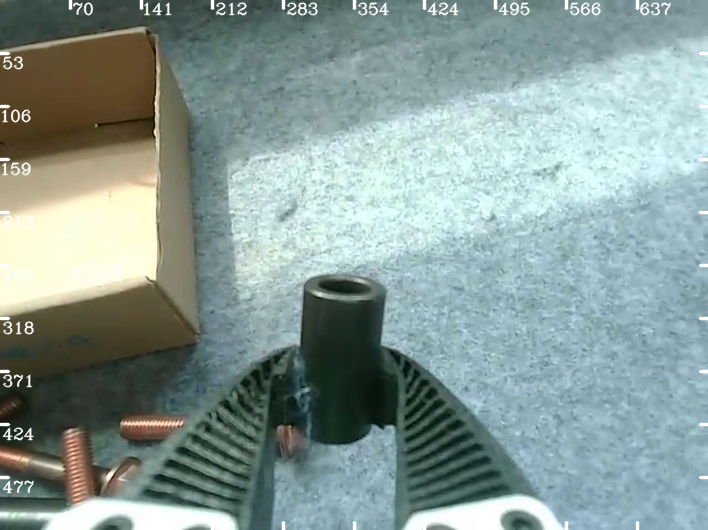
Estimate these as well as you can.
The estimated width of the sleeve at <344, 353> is 1.8 centimeters.
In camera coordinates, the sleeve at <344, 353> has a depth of 11.1 centimeters.
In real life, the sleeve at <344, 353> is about 4.0 centimeters long.
